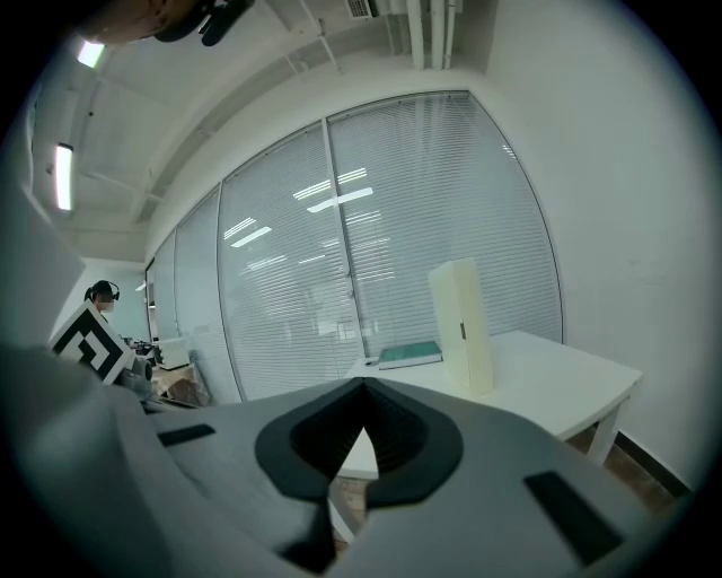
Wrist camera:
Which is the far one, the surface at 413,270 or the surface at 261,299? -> The surface at 261,299.
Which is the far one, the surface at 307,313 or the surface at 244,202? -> The surface at 244,202.
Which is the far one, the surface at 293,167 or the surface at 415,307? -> The surface at 293,167.
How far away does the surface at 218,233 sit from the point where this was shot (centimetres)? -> 122.5 centimeters.
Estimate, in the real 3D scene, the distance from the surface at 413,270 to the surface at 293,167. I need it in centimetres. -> 107.4 centimeters.
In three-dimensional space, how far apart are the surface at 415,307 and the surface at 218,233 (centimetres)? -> 171.1 centimeters.
